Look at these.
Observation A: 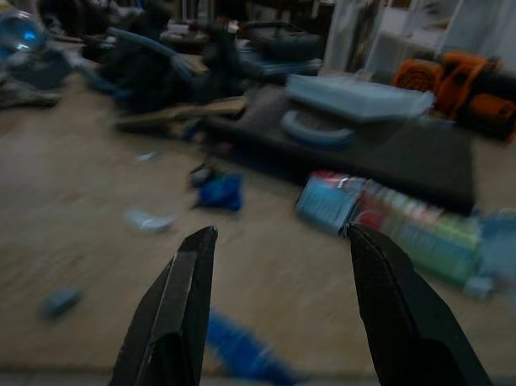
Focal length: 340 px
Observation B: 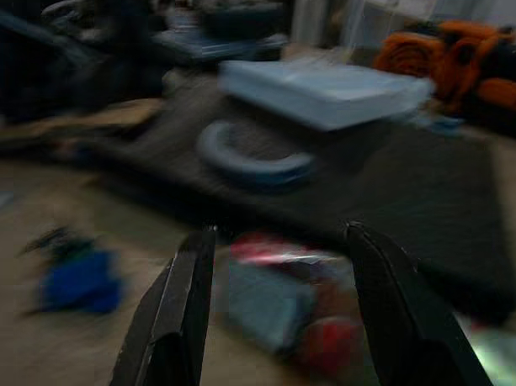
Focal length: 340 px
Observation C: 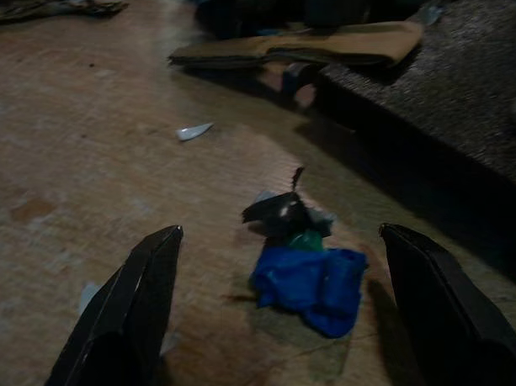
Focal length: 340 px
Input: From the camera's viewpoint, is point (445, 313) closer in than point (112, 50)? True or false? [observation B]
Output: True.
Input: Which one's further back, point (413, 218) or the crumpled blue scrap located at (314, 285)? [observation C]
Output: Point (413, 218).
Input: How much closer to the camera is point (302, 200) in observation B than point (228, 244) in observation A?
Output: 6.5 cm.
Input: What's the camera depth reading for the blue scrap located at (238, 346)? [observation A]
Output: Roughly 19.9 cm.
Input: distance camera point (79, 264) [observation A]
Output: Roughly 23.8 cm.
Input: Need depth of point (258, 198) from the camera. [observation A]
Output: Roughly 33.3 cm.
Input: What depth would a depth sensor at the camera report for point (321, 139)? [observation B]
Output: Roughly 26.8 cm.
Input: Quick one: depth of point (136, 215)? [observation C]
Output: Roughly 13.6 cm.
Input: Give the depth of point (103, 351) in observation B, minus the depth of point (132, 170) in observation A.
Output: -18.6 cm.
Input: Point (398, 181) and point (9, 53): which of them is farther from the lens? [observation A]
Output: Point (9, 53).
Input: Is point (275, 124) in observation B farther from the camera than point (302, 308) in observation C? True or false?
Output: True.
